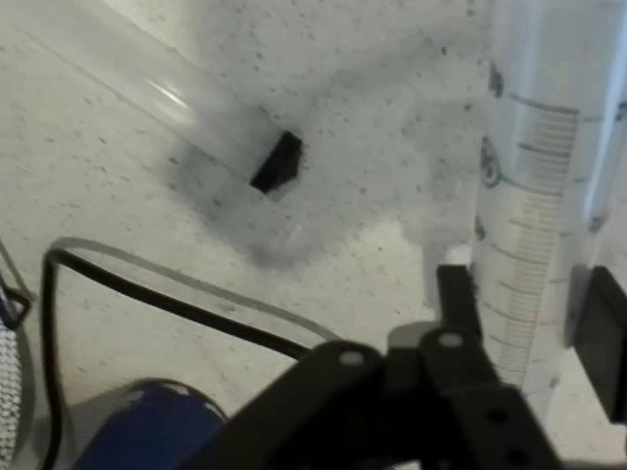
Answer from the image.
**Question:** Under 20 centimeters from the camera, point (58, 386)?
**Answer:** Nope.

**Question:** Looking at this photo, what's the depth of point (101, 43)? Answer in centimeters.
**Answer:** 29.4 centimeters, roughly.

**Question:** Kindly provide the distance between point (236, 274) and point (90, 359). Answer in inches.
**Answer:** roughly 5.4 inches

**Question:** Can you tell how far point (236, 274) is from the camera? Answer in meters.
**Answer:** Maybe 0.352 meters.

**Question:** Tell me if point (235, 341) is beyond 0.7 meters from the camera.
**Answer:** Nope.

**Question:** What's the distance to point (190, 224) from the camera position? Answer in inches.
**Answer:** The depth is 13.4 inches.

